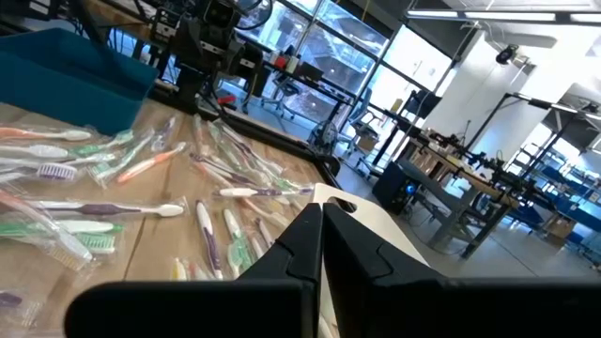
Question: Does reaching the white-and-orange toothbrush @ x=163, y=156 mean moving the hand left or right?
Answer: Left

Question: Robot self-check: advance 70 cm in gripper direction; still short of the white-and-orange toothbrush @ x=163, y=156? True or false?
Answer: False

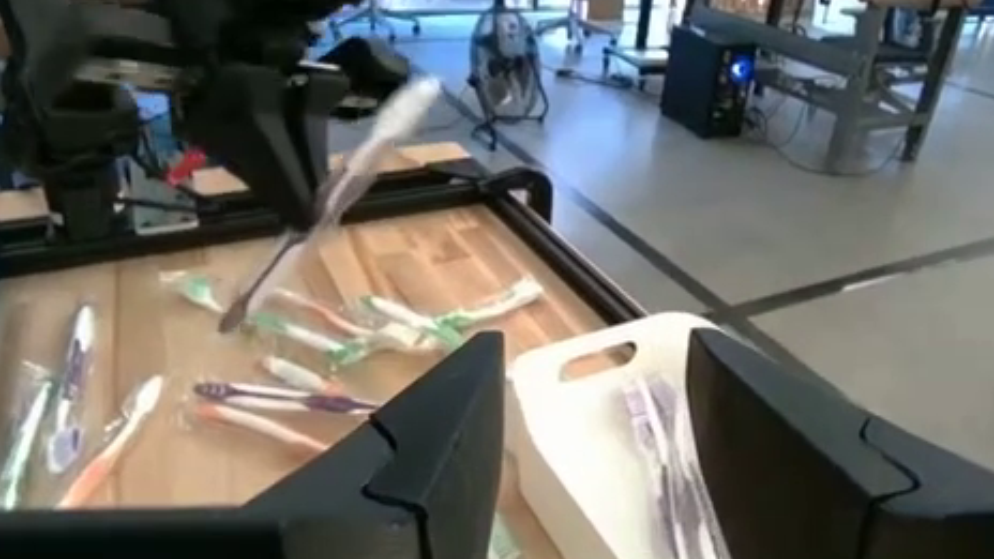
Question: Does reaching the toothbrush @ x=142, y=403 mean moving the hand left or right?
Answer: Left

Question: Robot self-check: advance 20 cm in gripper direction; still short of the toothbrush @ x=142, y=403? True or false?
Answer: True

